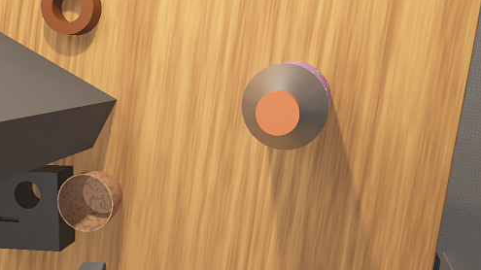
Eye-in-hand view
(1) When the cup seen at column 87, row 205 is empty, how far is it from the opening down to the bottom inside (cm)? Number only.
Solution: 3.7
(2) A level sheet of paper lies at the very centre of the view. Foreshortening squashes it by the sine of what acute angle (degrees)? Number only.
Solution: 76
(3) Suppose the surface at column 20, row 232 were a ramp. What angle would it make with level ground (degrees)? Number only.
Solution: 0
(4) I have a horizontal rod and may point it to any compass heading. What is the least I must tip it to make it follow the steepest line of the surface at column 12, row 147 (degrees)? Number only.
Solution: 90
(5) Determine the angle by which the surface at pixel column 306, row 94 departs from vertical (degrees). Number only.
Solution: 33
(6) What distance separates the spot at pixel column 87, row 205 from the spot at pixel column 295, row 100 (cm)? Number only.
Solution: 30.1
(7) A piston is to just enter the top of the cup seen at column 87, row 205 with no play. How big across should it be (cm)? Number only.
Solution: 5.5
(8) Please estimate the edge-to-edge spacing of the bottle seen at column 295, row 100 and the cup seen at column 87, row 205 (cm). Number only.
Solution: 16.3
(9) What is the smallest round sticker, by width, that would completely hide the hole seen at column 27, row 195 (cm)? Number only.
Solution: 2.8
